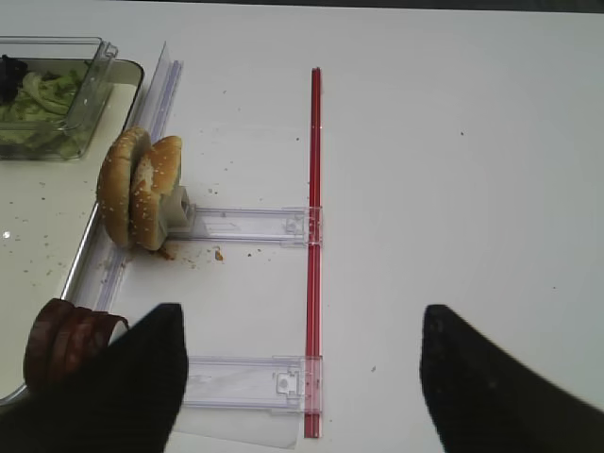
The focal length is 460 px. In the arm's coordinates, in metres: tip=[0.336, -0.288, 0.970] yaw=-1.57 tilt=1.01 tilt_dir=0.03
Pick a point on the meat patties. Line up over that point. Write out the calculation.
Meat patties: at (66, 339)
Where the gripper would land: below the picture
Offset right in the picture ≈ -0.147 m
Offset up in the picture ≈ 0.060 m
Picture right, in the arm's axes = (cos(yaw), sin(yaw)) = (cos(-1.57), sin(-1.57)) = (0.001, -1.000)
Picture up, in the arm's axes = (-sin(yaw), cos(yaw)) = (1.000, 0.001)
Move = offset right · picture right + offset up · picture up = -0.147 · (0.001, -1.000) + 0.060 · (1.000, 0.001) = (0.060, 0.147) m
New position = tip + move = (0.336, -0.288) + (0.060, 0.147) = (0.396, -0.141) m
Distance to move = √(0.060² + 0.147²) = 0.159 m
Lined up before moving (within 0.02 m)? 0.159 ≥ 0.02, so no
